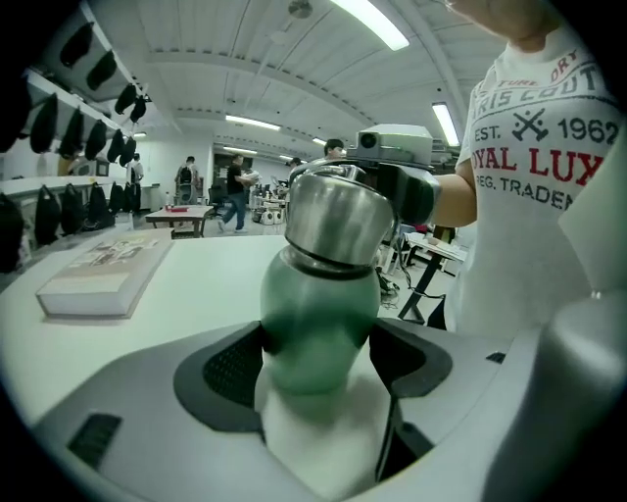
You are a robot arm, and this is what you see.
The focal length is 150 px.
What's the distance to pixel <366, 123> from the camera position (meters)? It's about 2.481 meters away.
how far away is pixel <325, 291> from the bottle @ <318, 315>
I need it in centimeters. Straight line: 1.4 centimeters.
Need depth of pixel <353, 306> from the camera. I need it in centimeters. Approximately 8.0 centimeters.
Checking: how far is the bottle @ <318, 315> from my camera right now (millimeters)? Close to 76 millimeters.
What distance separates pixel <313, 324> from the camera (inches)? Maybe 3.1 inches.
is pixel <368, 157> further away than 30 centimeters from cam No
